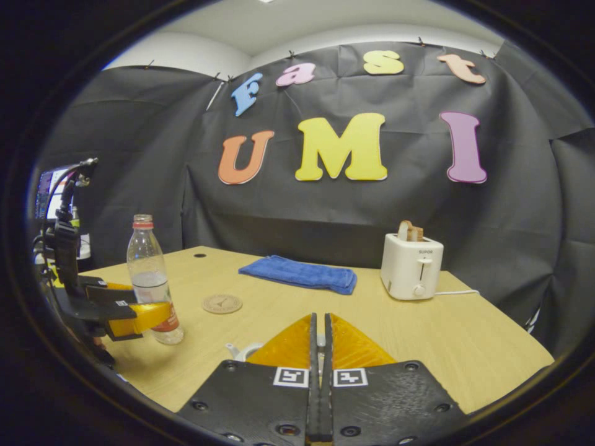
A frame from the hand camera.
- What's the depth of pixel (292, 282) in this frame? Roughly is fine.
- About 55 cm
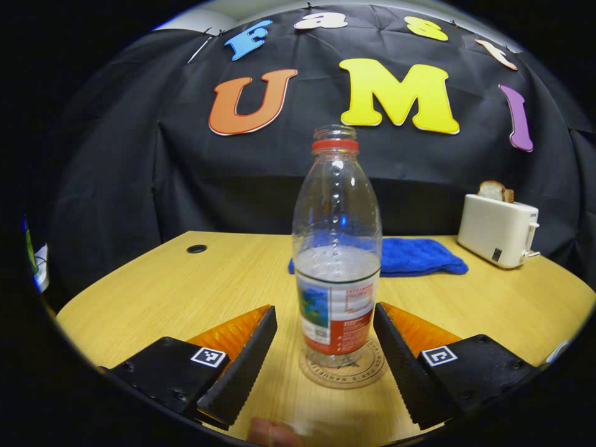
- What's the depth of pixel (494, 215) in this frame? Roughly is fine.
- About 25 cm
